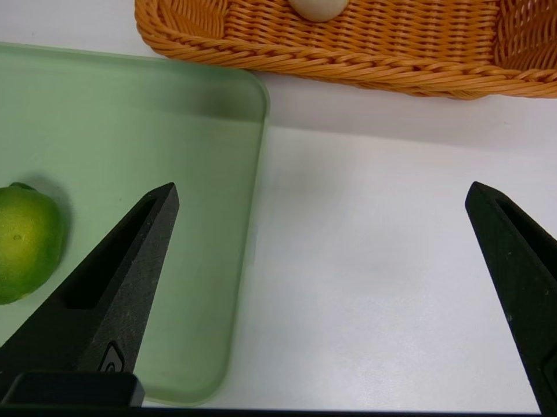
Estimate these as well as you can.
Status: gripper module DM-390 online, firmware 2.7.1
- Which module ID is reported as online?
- The module reported online is DM-390.
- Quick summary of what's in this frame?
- A gripper's two dark jaws are open over a white surface, with a tray holding a green citrus-like fruit on the left and a wicker basket at the top.
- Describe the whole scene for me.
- The camera looks down at a white surface between two dark gripper jaws. A light green tray on the left holds a round green fruit with a yellowish patch, partly cut off by the frame edge. At the top is an orange-brown woven basket with a pale rounded object partly visible inside.
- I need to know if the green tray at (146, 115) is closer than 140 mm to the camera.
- No.
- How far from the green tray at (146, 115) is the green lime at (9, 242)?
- Roughly 142 mm.
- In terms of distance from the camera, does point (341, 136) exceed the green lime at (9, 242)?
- Yes.
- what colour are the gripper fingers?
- Black or very dark grey
